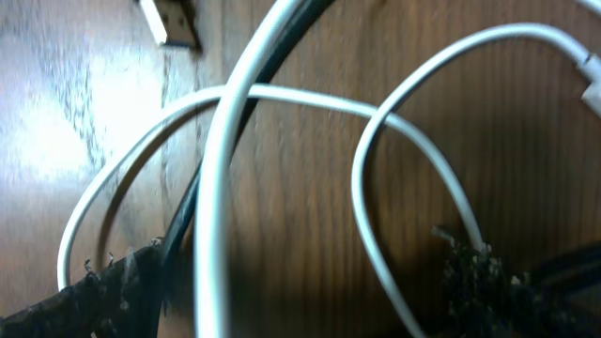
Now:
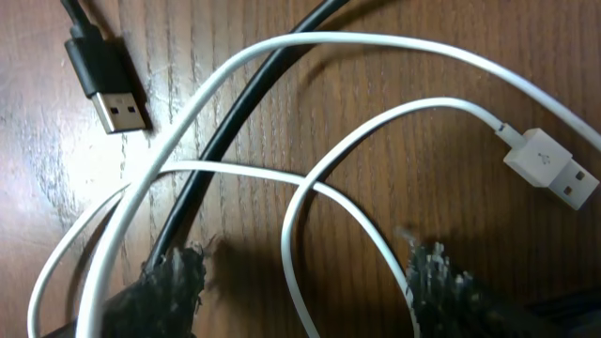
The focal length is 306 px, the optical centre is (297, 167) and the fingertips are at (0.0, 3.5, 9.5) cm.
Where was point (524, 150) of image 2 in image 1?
out of view
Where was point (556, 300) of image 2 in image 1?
out of view
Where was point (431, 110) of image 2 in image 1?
[512, 40]
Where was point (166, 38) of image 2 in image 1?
out of view
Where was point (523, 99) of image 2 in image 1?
out of view
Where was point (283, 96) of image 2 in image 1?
[353, 15]
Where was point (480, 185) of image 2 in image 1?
[554, 124]
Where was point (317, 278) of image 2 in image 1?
[381, 220]
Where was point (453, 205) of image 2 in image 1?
[526, 143]
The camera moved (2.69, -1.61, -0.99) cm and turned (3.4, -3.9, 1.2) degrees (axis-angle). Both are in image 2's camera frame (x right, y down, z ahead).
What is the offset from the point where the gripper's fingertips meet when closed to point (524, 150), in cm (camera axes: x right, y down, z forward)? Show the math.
Match in image 1: out of view, so can't triangulate
Estimated depth ≈ 9.5 cm
Right of the camera = (x − centre x) × depth / focal length = (524 − 297) × 9.5 / 306 = 7.0 cm
Down from the camera = (y − centre y) × depth / focal length = (150 − 167) × 9.5 / 306 = -0.5 cm
From the fingertips = (right, down, depth) − fingertips = (7.0, -0.5, 9.5) − (0.0, 3.5, 9.5) = (7.0, -4.0, 0.0) cm
Between the fingers? no
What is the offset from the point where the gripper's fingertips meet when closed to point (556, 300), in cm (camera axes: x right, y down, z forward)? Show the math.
Match in image 1: out of view, so can't triangulate
Estimated depth ≈ 9.9 cm
Right of the camera = (x − centre x) × depth / focal length = (556 − 297) × 9.9 / 306 = 8.4 cm
Down from the camera = (y − centre y) × depth / focal length = (300 − 167) × 9.9 / 306 = 4.3 cm
From the fingertips = (right, down, depth) − fingertips = (8.4, 4.3, 9.9) − (0.0, 3.5, 9.5) = (8.4, 0.8, 0.4) cm
Between the fingers? no
